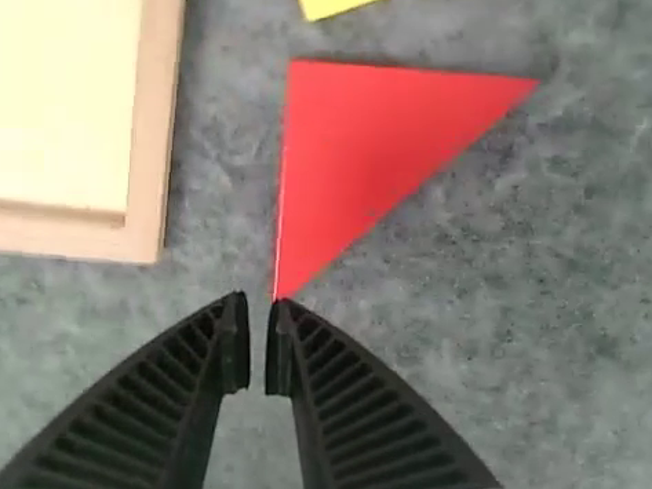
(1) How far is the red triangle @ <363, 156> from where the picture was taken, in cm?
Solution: 17.7
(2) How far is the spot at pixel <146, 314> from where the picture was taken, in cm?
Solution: 18.8
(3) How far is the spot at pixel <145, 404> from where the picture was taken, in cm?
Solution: 9.5
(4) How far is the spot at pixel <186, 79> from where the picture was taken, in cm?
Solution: 17.3
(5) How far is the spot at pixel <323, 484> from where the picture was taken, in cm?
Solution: 8.6
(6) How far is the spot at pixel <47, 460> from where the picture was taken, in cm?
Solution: 8.2
